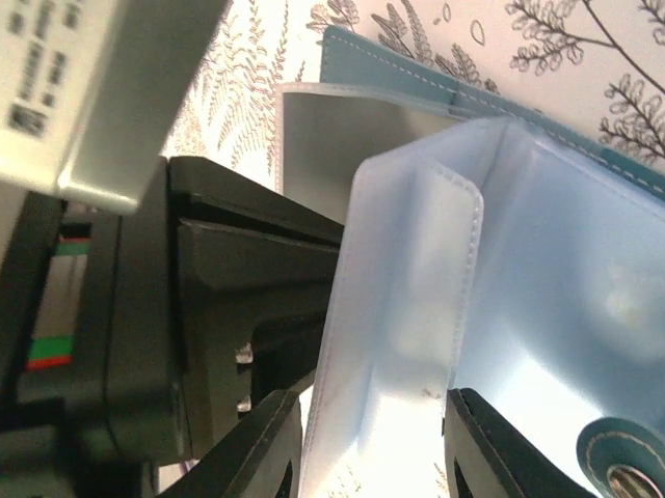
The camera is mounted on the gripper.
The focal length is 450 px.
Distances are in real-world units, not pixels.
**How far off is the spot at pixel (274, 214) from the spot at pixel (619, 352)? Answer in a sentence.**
The 3D distance between the spot at pixel (619, 352) and the spot at pixel (274, 214) comes to 0.087 m.

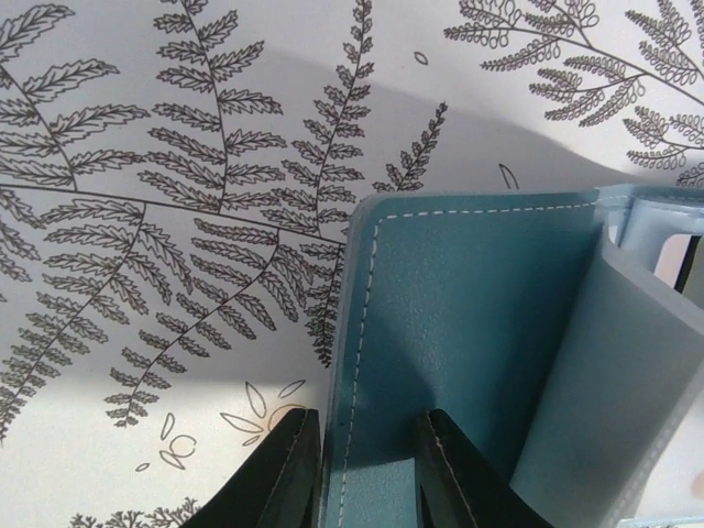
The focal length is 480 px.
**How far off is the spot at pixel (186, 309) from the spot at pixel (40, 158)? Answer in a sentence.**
The 3D distance between the spot at pixel (40, 158) and the spot at pixel (186, 309) comes to 0.037 m.

